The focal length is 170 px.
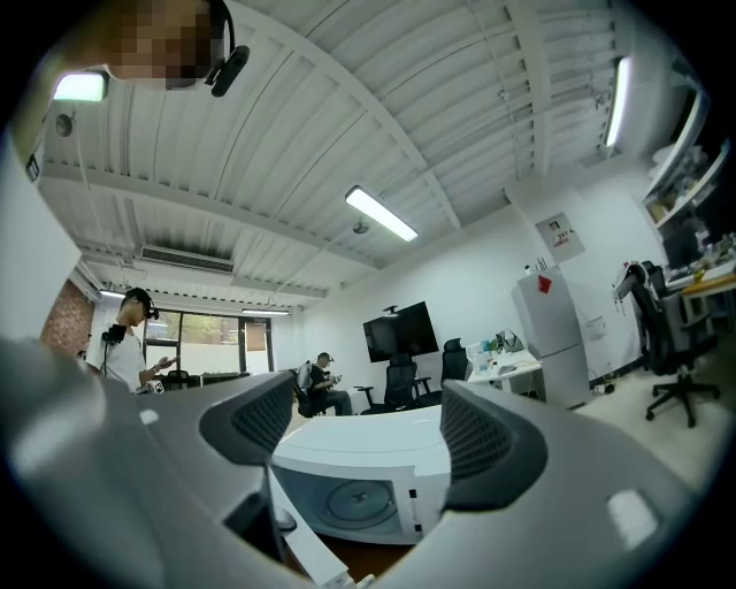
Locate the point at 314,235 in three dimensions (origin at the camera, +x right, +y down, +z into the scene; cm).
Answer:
(-90.8, -81.9, 279.8)

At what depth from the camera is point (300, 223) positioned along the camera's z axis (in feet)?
8.26

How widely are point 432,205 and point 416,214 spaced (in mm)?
301

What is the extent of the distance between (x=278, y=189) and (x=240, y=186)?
49.2cm

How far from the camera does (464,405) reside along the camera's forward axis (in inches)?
2.48

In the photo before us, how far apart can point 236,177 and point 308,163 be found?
0.91 meters

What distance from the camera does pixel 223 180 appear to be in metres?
1.55

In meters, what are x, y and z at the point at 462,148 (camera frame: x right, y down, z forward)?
(1.204, -1.723, 1.729)

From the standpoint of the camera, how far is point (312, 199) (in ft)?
7.17

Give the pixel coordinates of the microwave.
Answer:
(368, 479)

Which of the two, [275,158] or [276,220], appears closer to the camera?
[275,158]

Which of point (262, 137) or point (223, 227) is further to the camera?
point (223, 227)

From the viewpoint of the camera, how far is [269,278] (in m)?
3.67

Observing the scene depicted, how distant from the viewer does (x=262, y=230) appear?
7.166ft

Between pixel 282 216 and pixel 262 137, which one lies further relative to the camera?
pixel 282 216

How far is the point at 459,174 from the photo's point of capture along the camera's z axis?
2.08 m

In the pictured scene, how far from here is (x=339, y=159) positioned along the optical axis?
5.782 feet

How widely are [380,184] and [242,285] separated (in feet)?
11.55
